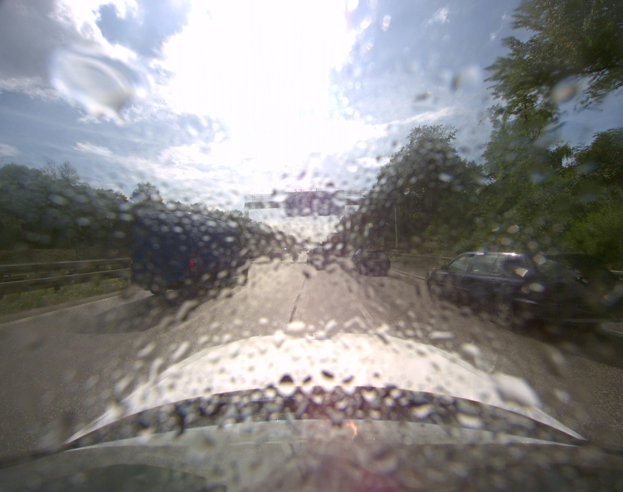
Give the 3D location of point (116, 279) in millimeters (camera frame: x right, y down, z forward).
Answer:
(-8708, 1506, 10204)

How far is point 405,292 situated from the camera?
299 inches

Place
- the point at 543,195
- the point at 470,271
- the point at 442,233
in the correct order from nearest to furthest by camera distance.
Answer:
the point at 470,271 < the point at 543,195 < the point at 442,233

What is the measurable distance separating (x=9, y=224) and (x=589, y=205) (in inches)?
2767

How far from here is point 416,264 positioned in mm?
18838

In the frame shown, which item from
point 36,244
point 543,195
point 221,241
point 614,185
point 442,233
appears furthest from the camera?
point 36,244

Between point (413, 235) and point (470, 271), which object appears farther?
point (413, 235)

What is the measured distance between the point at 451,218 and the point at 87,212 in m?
59.0

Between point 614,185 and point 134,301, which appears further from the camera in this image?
point 614,185

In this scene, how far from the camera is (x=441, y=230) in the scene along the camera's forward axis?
22.2 meters

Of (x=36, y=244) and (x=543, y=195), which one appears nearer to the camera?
(x=543, y=195)

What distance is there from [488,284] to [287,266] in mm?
15977

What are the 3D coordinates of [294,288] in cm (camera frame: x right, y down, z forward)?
(-80, 159, 858)

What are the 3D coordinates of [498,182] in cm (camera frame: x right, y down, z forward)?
(1736, -580, 2221)

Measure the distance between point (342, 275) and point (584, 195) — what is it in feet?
46.8

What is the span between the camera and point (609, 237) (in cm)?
967

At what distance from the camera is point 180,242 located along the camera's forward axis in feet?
21.6

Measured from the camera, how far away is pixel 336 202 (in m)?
30.8

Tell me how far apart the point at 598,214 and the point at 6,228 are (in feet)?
250

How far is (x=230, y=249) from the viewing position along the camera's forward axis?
31.2ft

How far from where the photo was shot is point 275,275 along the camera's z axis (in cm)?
1301

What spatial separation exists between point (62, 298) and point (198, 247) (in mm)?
4165

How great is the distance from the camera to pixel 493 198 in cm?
1897
